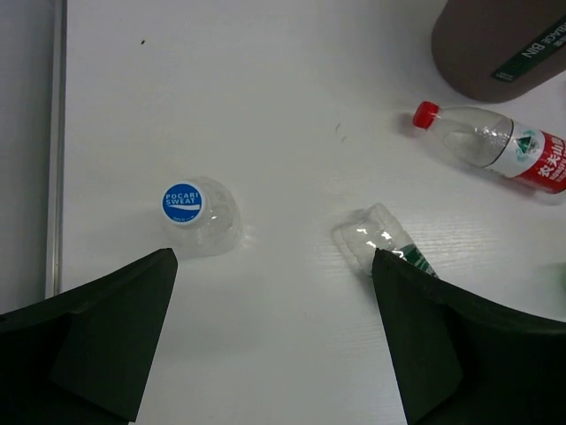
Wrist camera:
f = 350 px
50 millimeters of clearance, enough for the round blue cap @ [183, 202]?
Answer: Yes
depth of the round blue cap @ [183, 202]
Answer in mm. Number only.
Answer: 210
